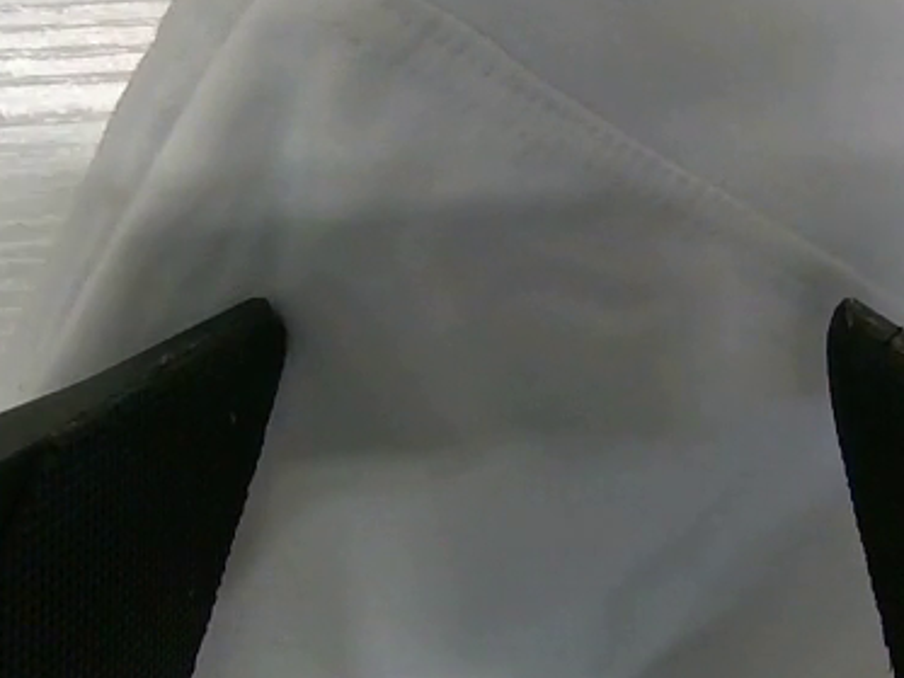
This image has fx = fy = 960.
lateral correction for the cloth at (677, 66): Right: 0.022 m.
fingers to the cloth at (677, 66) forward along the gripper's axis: 0.040 m.
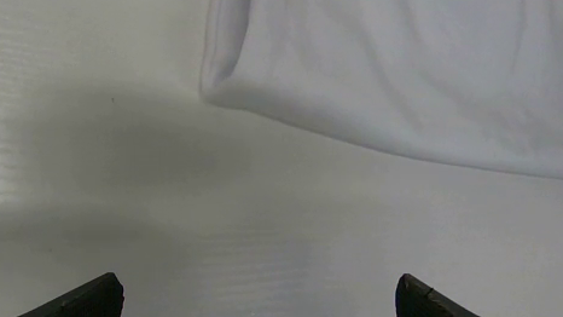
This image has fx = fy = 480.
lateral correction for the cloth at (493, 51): Right: 0.121 m.
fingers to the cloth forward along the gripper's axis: 0.149 m.
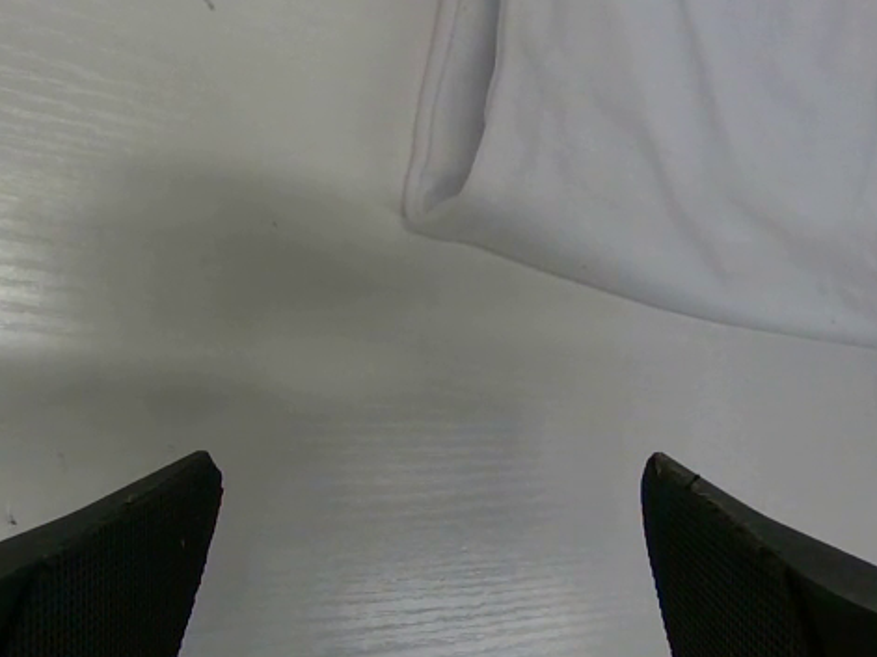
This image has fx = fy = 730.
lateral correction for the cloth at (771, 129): Right: 0.110 m.
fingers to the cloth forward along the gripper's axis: 0.136 m.
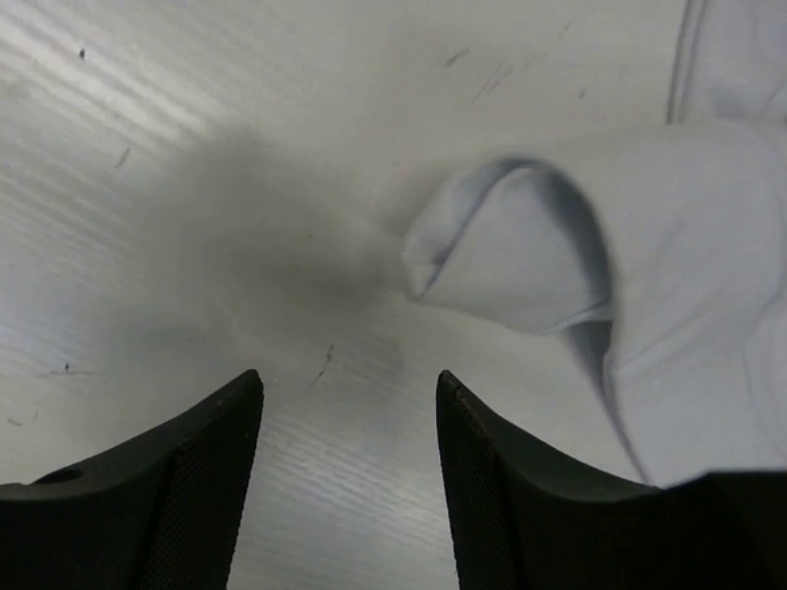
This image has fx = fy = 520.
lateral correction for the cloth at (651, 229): Right: 0.082 m.
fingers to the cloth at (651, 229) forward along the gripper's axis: 0.025 m.
